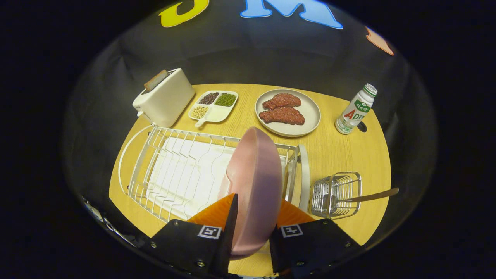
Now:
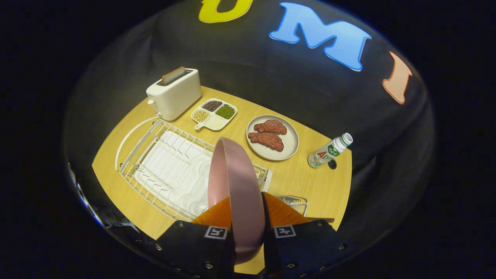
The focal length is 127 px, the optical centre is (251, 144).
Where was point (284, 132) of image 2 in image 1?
[298, 103]
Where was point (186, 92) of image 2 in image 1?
[175, 93]
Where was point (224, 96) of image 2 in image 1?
[220, 86]
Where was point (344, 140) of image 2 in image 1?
[369, 90]
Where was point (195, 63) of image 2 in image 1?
[176, 64]
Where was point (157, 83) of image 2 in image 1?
[142, 93]
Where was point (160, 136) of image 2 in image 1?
[161, 146]
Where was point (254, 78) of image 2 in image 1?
[242, 59]
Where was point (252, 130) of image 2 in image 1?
[261, 109]
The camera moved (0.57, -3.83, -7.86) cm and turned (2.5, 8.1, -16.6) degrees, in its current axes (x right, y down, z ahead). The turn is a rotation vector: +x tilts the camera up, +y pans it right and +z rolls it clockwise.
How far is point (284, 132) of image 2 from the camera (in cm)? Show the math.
Same point in image 1: (298, 103)
Lens distortion: too large to triangulate
Estimated depth ≈ 46.2 cm
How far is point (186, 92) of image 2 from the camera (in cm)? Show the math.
Same point in image 1: (175, 93)
Lens distortion: too large to triangulate
Estimated depth ≈ 39.8 cm
